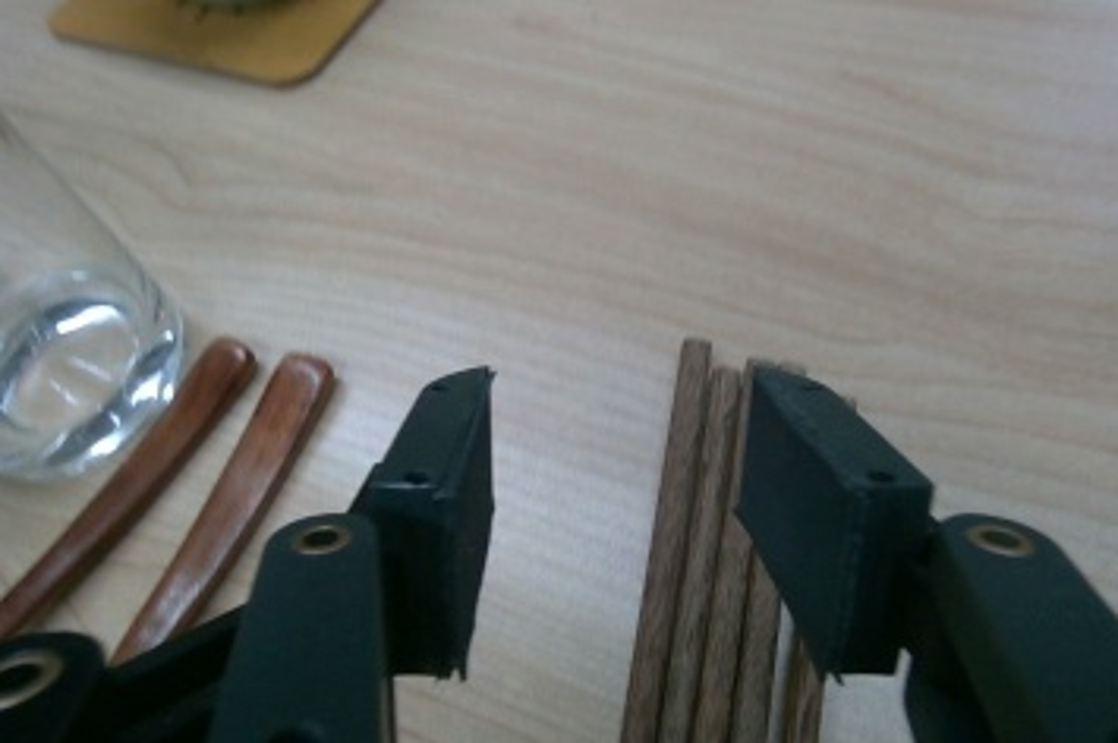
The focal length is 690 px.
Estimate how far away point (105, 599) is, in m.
0.162
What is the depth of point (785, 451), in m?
0.085
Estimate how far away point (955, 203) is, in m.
0.187
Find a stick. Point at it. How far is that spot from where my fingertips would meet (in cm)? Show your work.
Where the fingertips would meet: at (616, 417), depth ≈ 11.2 cm
Stick: at (297, 391), depth ≈ 17.5 cm
Forward = object depth - fingertip depth = 17.5 - 11.2 = 6.3 cm
Right of the fingertips ≈ -7.7 cm
Down from the fingertips ≈ -0.3 cm
Distance = sqrt(forward^2 + right^2 + down^2) = sqrt(6.3^2 + (-7.7)^2 + (-0.3)^2) = 10.0 cm
